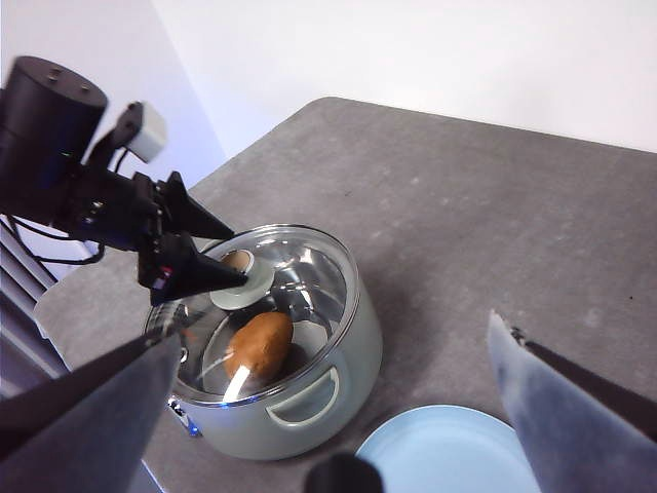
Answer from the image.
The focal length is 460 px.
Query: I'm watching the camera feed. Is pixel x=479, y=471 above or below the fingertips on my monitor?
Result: below
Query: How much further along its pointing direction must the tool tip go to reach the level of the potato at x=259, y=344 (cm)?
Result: 30.6 cm
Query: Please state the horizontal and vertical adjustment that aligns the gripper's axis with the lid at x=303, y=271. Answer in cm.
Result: left: 4.1 cm, then down: 16.8 cm
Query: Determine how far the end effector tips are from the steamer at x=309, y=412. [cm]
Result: 33.0 cm
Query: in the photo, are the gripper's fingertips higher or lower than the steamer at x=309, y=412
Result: higher
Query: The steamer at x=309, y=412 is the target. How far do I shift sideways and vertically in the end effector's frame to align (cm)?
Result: left: 2.5 cm, then down: 23.1 cm
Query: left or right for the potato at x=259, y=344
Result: left
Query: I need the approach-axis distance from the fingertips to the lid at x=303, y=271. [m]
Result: 0.413 m
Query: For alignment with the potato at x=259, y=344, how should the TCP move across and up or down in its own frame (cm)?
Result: left: 8.2 cm, then down: 20.5 cm
